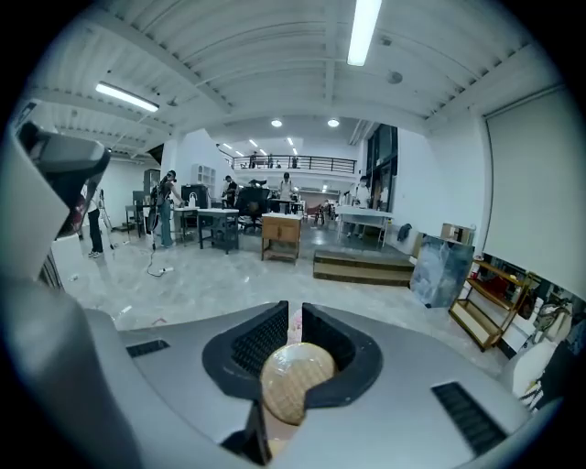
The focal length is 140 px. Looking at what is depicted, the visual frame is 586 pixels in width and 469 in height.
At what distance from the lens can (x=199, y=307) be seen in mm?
1051

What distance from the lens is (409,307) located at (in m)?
1.206

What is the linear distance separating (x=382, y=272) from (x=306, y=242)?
1433 millimetres

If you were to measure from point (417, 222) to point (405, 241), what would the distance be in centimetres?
46.0

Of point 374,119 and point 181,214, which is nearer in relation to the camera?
point 374,119

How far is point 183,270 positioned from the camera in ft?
5.272

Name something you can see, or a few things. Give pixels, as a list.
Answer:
- container (296,379)

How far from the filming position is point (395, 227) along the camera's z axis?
277.1 cm

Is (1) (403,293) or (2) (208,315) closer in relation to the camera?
(2) (208,315)

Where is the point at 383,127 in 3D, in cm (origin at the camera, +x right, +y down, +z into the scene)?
(376.1, -456.4, 442.4)

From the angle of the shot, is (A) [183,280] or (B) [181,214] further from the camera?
(B) [181,214]

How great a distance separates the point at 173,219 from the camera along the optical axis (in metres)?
2.572

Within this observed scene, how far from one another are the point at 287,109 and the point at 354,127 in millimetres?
5445

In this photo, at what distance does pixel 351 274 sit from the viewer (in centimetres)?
182.4

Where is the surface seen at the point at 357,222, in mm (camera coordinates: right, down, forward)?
(1455, -282, 3053)

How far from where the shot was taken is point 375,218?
295.2cm

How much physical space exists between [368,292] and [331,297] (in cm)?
51.6

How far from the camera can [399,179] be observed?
294.2cm
